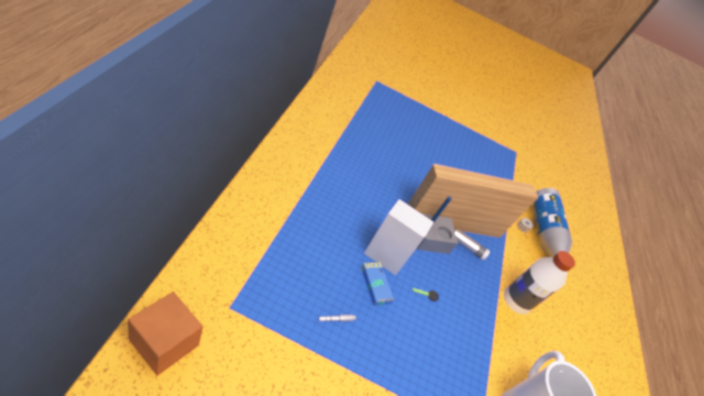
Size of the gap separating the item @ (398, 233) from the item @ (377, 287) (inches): 0.2
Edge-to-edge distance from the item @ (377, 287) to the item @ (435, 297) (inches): 1.8
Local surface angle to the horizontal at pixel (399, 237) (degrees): 90
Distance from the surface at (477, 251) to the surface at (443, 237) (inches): 2.8
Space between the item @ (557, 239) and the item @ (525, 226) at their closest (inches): 0.3
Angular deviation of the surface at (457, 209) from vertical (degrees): 0
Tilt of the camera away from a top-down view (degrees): 45
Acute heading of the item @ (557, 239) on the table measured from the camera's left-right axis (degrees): 82
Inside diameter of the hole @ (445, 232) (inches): 1.1
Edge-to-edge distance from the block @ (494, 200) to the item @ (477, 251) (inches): 0.3
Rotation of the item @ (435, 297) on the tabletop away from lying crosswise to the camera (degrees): 10
